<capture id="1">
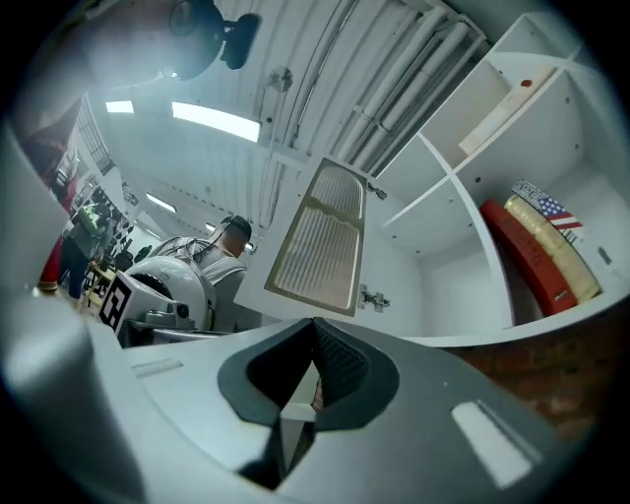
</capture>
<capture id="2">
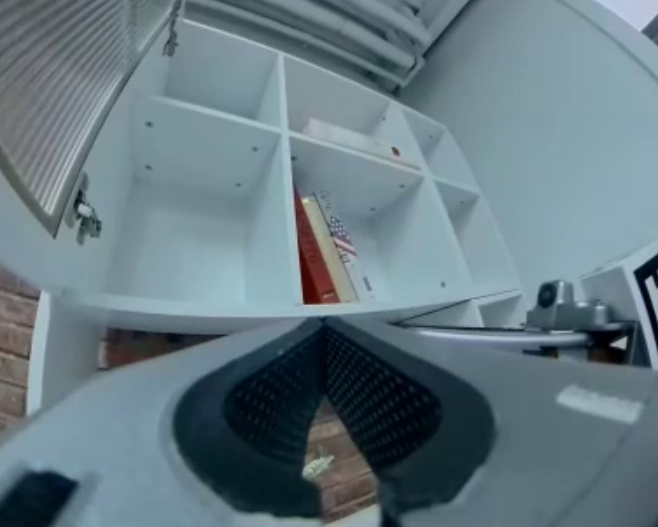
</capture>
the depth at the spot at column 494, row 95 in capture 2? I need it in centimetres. 100.3 cm
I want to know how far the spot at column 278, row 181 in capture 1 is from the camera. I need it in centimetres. 206.4 cm
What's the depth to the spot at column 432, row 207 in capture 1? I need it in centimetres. 32.6 cm
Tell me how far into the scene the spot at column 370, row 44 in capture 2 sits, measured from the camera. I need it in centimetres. 102.7 cm
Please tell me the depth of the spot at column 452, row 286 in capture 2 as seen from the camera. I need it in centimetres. 59.6 cm
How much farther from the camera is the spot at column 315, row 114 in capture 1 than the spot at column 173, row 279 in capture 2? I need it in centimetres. 72.9 cm
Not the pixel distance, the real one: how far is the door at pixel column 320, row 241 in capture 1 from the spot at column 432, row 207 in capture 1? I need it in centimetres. 31.4 cm
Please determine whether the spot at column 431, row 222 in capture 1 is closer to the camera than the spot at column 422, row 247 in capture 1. yes
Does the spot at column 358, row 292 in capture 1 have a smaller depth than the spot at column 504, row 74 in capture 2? yes
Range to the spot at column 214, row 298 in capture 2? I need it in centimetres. 51.3 cm
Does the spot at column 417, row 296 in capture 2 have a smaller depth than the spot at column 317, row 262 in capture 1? no
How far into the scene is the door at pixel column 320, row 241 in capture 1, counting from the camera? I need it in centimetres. 38.1 cm
